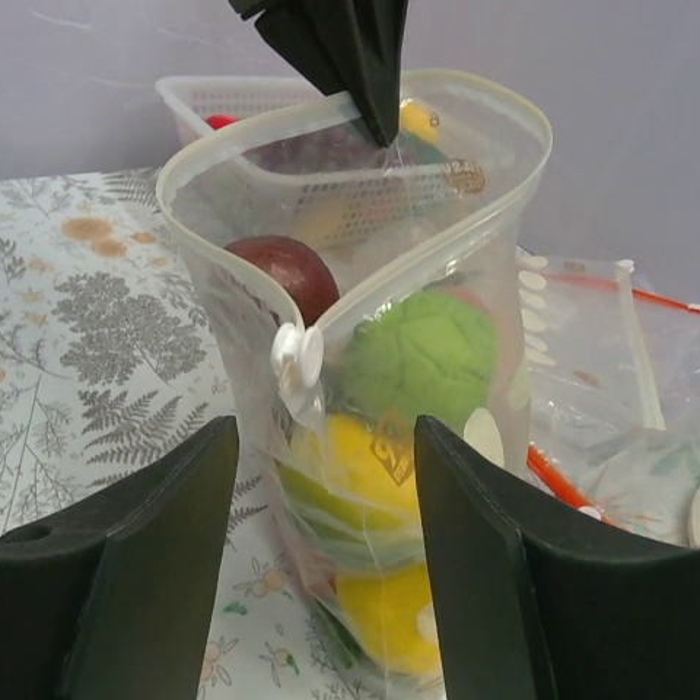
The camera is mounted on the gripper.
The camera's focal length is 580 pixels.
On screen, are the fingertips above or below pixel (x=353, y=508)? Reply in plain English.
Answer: In the picture, the fingertips are above pixel (x=353, y=508).
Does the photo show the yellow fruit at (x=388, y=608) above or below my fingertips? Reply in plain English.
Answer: The yellow fruit at (x=388, y=608) appears below the fingertips in the photo.
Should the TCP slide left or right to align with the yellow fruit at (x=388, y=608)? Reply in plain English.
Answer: From what I can see, right.
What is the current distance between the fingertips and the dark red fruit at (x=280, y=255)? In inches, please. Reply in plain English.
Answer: It measures 5.2 inches.
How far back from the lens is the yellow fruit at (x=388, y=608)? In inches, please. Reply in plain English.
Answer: The camera is 9.4 inches from the yellow fruit at (x=388, y=608).
